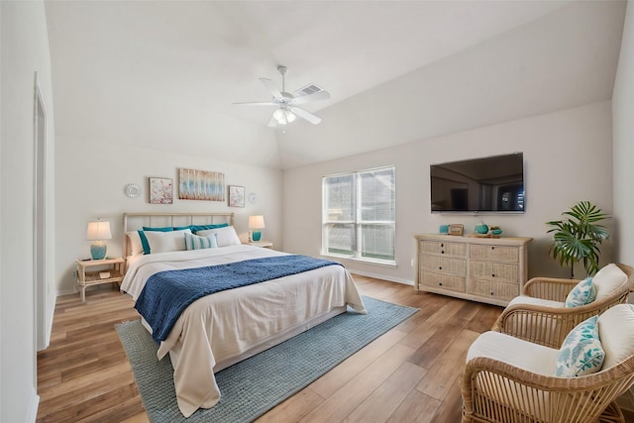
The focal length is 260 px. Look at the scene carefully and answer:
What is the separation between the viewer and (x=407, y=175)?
4422 millimetres

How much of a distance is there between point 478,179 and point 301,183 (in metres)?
3.64

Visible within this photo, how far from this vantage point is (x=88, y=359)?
2.22 metres

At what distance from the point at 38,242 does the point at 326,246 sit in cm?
441

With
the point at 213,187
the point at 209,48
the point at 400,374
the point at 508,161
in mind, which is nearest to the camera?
the point at 400,374

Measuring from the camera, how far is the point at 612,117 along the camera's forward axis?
2791 mm

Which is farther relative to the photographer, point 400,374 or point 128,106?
point 128,106

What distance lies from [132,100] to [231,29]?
2264 mm

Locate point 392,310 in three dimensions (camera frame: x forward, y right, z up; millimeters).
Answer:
(3240, 932, -1218)

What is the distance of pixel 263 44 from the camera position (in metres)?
2.73

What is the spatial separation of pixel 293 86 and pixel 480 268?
11.2ft

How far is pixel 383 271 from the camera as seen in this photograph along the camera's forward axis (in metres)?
4.75

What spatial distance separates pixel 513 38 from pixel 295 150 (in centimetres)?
395

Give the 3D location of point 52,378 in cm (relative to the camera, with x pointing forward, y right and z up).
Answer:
(195, -196, -124)

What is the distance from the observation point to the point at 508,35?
2.59 metres

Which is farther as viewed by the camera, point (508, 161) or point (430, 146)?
point (430, 146)

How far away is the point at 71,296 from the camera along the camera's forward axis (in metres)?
3.79

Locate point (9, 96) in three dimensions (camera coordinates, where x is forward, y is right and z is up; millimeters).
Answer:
(1092, -1274, 476)

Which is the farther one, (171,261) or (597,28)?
(171,261)

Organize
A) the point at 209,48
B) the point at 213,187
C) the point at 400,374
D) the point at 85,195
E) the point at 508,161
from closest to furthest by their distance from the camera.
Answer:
the point at 400,374 → the point at 209,48 → the point at 508,161 → the point at 85,195 → the point at 213,187

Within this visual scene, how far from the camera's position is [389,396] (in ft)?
5.85

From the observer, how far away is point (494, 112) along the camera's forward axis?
3395 millimetres

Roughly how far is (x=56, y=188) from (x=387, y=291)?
508 centimetres
